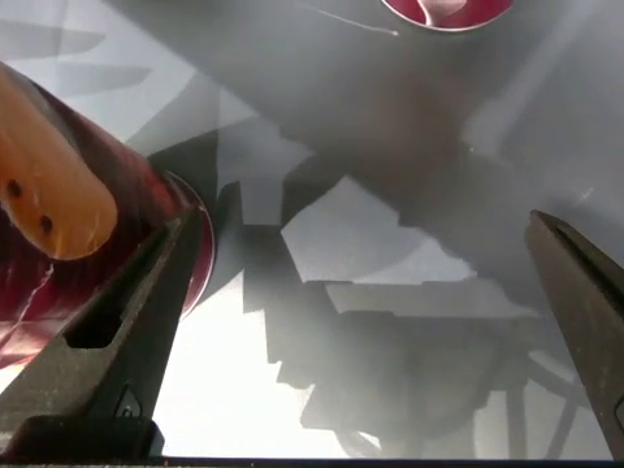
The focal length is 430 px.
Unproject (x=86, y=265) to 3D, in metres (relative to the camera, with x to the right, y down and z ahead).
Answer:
(-0.050, 0.007, 0.097)

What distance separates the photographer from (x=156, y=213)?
0.131m

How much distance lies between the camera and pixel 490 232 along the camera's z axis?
16.8 cm

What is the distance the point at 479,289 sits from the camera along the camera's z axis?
16.4cm

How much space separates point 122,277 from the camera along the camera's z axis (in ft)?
0.303

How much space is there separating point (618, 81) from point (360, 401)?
174 millimetres

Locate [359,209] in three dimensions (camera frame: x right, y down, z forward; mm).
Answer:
(20, -10, 175)

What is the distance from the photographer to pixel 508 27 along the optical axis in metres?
0.186

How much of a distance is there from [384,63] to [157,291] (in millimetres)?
146

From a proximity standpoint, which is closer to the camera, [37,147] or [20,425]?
[20,425]

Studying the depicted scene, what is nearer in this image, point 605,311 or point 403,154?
point 605,311

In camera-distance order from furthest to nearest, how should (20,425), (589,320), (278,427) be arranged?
(278,427) → (589,320) → (20,425)

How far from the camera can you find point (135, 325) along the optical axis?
0.082 metres

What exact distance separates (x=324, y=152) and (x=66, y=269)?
114 mm

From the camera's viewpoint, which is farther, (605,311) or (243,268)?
(243,268)

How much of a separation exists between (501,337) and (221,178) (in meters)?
0.131

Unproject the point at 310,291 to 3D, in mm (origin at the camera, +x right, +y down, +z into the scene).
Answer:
(-1, 23, 170)

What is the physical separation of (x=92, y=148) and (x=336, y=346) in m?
0.107

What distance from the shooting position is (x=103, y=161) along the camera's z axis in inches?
4.47

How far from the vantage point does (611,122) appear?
173 mm

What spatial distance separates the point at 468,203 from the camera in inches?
6.76

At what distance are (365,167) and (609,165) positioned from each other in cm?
10.2

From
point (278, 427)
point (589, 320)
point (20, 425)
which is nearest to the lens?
point (20, 425)
